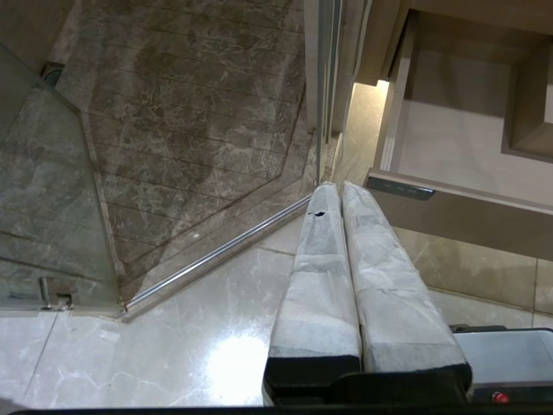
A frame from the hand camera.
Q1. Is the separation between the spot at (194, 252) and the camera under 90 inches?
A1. yes

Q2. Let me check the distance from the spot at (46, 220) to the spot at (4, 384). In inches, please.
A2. 15.7

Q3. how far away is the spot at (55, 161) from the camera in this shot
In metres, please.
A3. 0.834

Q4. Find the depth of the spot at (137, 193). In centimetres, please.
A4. 95.7

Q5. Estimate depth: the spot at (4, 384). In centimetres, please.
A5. 85.4

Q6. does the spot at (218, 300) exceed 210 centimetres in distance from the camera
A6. no

